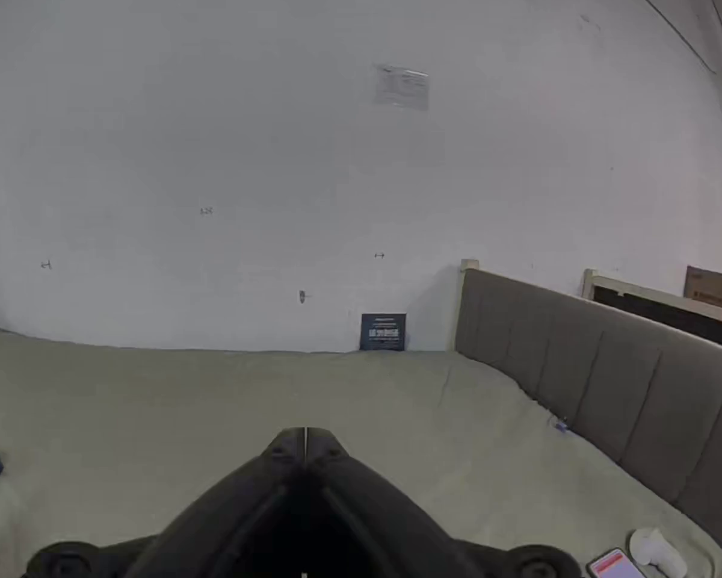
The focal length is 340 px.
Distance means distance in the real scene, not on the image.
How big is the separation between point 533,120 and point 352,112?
2.780 ft

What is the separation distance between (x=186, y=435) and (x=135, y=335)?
2.124 ft

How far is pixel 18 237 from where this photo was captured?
2.711ft

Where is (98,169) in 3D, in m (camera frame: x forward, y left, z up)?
(0.890, 0.886, 0.417)

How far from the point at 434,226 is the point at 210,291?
2.772ft

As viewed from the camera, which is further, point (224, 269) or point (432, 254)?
point (432, 254)

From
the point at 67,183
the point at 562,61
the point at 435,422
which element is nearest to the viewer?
the point at 435,422

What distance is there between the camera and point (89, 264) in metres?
0.939

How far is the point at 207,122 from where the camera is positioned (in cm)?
97.5

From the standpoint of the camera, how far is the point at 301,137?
1.074 meters

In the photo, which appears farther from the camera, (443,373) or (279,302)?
(279,302)

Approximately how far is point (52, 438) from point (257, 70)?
1.215m

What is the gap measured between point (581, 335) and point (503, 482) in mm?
382

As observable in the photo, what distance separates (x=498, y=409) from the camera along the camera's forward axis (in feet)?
2.528

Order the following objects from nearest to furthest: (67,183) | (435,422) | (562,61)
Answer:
(435,422) → (67,183) → (562,61)

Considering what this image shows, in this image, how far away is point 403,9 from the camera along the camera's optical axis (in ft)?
3.509

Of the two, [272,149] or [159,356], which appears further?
[272,149]

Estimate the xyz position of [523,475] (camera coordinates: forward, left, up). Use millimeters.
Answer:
(538, -314, -342)

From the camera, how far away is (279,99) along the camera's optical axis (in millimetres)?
1027

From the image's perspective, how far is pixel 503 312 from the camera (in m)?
1.002

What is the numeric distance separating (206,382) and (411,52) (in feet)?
4.436

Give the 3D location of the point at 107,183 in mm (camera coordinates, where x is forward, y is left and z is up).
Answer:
(911, 851, 366)

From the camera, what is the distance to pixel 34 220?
84.0 centimetres
